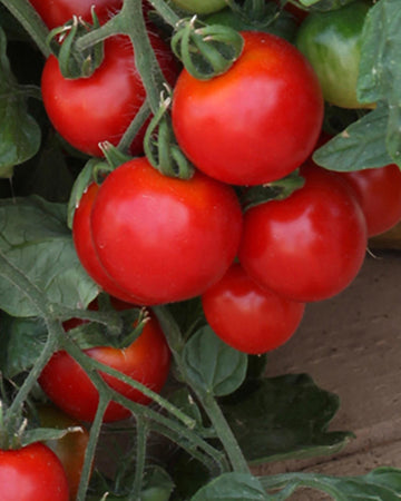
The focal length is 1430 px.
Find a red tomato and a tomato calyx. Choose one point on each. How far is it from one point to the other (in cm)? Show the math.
Red tomato: pixel (251, 114), depth ≈ 29.1 cm
Tomato calyx: pixel (165, 145), depth ≈ 30.1 cm
Difference across the image ≈ 1.9 cm
Depth difference = 30.1 - 29.1 = 1.0 cm
Distance = √(difference across the image² + depth difference²) = √(1.9² + 1.0²) = 2.1 cm
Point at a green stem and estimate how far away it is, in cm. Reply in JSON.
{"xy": [202, 393], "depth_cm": 36.5}
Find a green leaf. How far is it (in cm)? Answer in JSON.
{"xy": [283, 419], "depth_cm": 40.6}
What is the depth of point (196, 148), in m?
0.30
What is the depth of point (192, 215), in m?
0.30
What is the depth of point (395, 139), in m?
0.27
